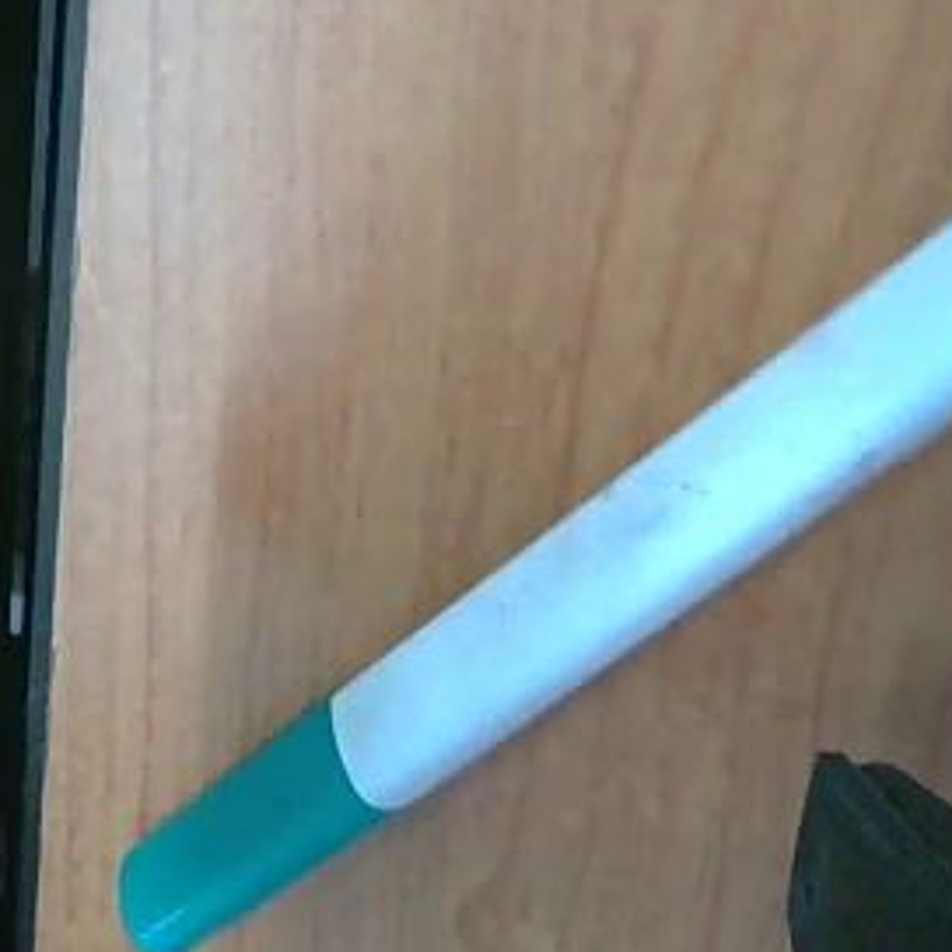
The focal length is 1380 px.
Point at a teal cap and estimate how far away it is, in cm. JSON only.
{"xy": [285, 806], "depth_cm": 13.1}
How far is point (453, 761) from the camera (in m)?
0.13
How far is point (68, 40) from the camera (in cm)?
12.4
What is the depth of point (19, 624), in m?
0.14
